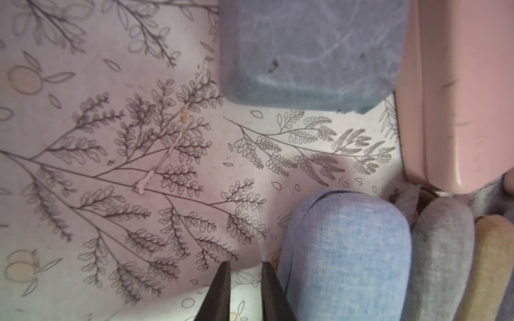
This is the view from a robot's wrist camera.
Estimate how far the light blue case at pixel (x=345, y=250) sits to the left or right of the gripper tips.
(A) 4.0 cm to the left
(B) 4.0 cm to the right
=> B
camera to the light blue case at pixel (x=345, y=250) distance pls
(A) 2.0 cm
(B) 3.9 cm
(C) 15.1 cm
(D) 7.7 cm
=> D
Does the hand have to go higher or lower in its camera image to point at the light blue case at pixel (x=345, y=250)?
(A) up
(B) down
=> A
